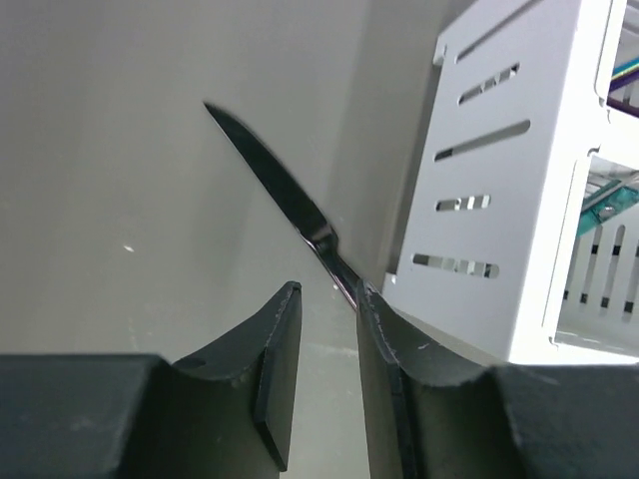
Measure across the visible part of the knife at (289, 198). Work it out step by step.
Real span ≈ 1.9 cm
Edges: (279, 206), (302, 188)
Span in pixels = √((302 − 279)² + (206 − 188)²) = 29 px
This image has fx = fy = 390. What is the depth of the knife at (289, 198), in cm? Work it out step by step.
Depth = focal length × real span / span in pixels = 390 × 1.9 / 29 = 25.6 cm
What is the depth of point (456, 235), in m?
0.195
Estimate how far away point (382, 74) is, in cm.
26.4
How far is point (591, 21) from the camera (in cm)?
14.6
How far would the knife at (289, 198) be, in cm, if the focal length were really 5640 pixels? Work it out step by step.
Depth = focal length × real span / span in pixels = 5640 × 1.9 / 29 = 369.5 cm
